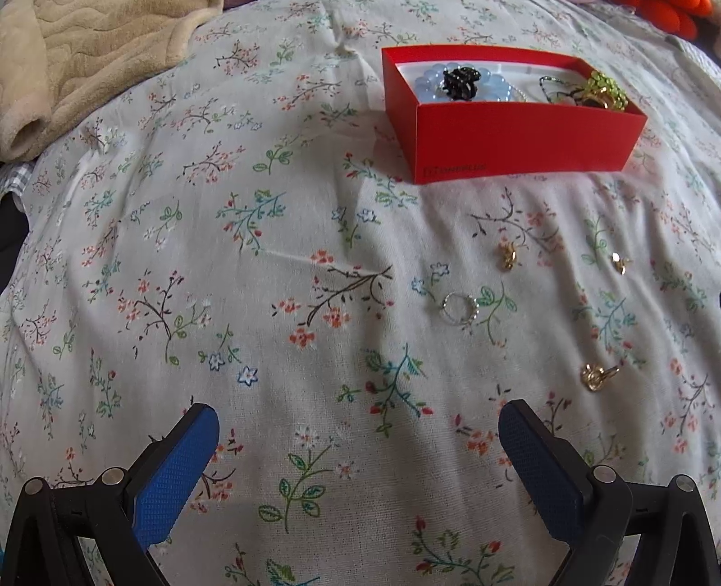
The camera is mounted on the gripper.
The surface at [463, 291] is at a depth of 16 cm.
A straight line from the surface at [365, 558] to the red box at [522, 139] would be 23 cm long.
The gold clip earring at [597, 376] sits 13 cm from the camera.
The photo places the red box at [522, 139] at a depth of 17 cm.
